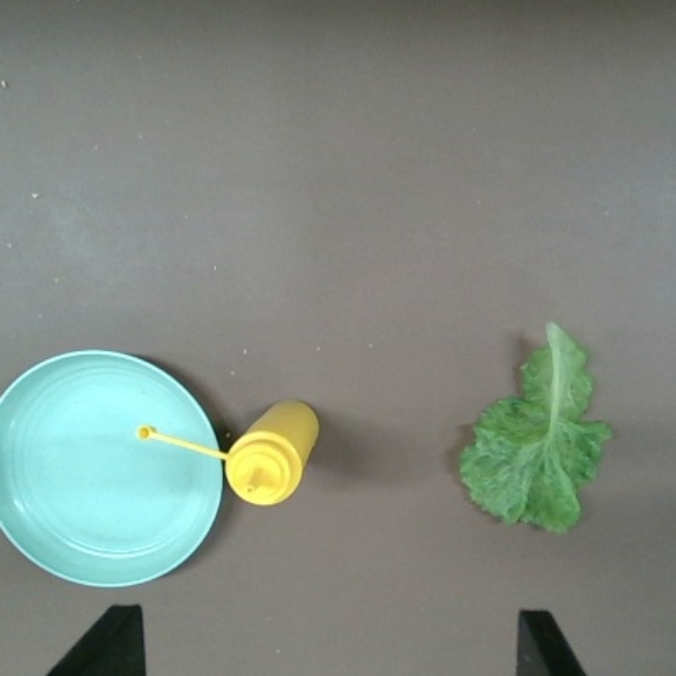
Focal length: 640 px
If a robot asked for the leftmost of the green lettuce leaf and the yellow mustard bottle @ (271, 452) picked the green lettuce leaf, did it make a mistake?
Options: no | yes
yes
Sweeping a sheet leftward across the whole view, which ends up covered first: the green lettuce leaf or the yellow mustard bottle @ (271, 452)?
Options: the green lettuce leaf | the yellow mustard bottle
the green lettuce leaf
